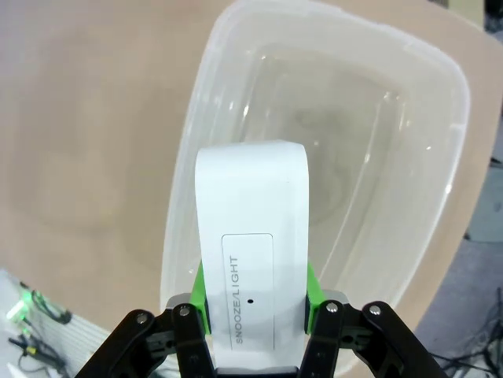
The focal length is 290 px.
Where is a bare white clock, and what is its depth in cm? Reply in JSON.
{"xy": [253, 260], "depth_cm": 11.5}
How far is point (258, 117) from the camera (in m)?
0.30
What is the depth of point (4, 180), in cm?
39.0
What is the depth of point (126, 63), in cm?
30.3
